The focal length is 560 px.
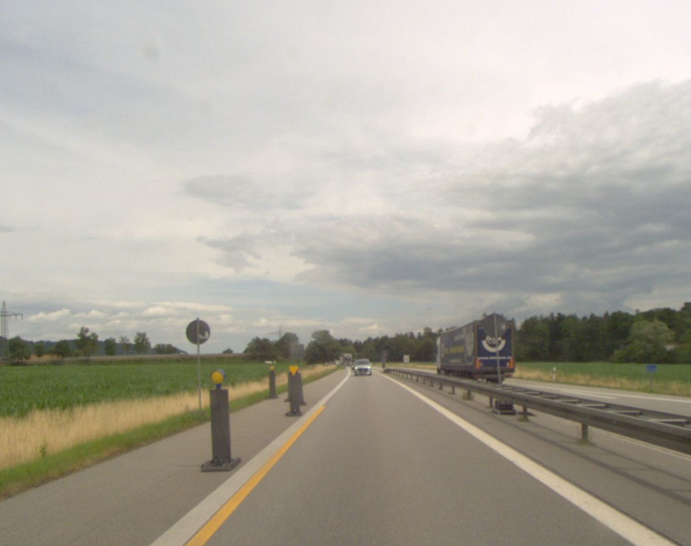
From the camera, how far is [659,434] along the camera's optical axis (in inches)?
288

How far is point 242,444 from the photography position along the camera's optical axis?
11.3m

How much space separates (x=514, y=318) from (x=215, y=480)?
90.7 ft

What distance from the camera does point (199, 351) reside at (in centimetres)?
1668

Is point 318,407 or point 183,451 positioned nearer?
point 183,451

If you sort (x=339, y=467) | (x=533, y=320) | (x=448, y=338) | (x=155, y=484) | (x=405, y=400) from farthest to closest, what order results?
(x=448, y=338) > (x=533, y=320) > (x=405, y=400) > (x=339, y=467) > (x=155, y=484)

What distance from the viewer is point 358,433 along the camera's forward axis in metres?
12.4

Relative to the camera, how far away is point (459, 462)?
851 cm

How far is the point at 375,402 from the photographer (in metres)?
20.9

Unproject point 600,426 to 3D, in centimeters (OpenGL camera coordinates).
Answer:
(404, -238, -835)

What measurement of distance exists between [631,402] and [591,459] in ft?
43.8

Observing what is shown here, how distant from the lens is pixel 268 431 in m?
13.4

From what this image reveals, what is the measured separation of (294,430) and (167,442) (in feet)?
9.82

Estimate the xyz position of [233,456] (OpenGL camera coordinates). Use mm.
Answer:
(-2047, -3360, -9972)

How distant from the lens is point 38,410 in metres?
29.1

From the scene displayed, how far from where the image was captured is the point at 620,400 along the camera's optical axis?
831 inches

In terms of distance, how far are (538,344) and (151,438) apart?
83.9 ft

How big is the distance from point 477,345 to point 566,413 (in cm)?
2433

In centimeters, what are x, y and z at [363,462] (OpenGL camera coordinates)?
(32, -308, -876)

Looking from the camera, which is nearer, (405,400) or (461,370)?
(405,400)

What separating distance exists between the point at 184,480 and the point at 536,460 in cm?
551

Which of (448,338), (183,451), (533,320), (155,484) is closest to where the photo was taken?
(155,484)

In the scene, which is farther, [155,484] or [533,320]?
[533,320]
